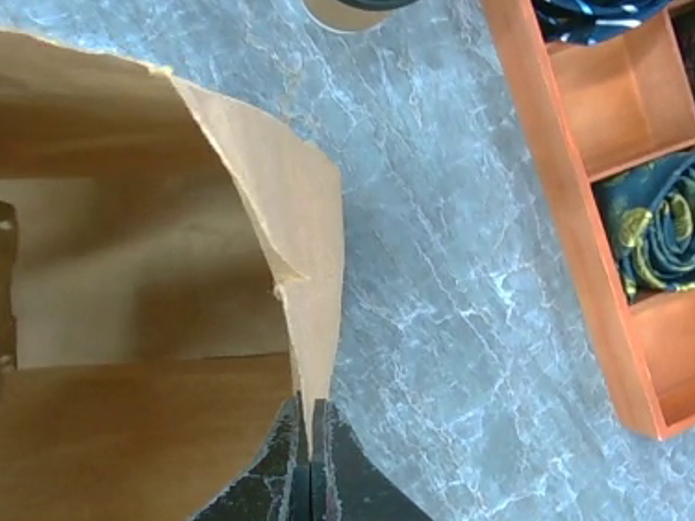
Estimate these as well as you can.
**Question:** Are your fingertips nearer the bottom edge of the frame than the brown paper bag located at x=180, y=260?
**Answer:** yes

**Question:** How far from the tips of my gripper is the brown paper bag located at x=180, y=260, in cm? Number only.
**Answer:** 27.4

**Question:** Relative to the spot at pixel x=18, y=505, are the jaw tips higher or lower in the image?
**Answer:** higher

